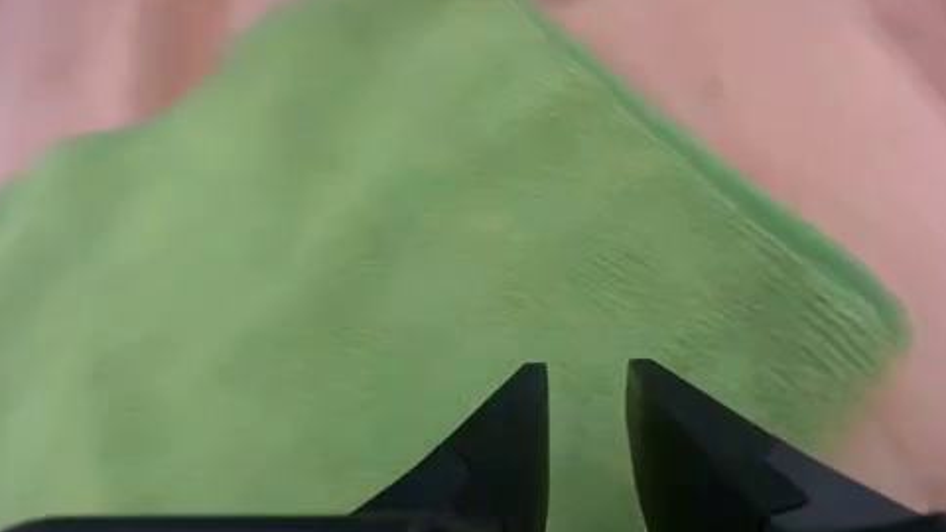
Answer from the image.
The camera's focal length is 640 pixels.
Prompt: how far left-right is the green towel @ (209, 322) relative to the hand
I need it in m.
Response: Estimate: 0.089 m left.

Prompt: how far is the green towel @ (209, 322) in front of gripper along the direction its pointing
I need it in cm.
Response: 4.9 cm in the pointing direction.

